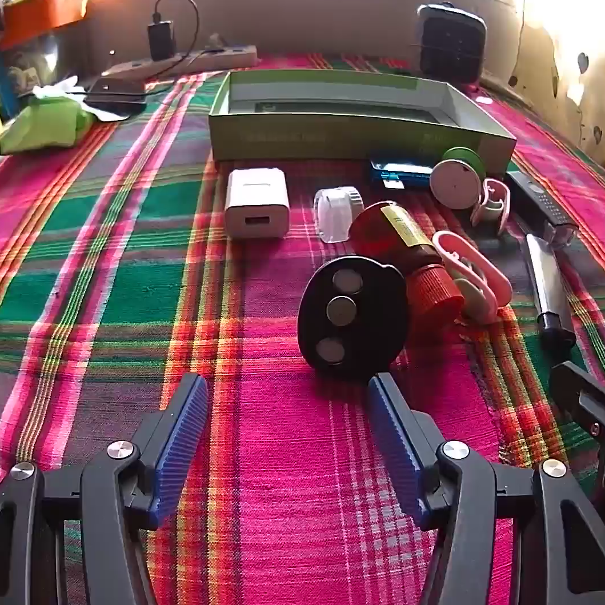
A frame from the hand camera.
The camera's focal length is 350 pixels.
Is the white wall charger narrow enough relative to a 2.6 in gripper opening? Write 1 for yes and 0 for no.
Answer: 1
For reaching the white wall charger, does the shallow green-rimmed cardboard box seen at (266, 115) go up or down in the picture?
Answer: down
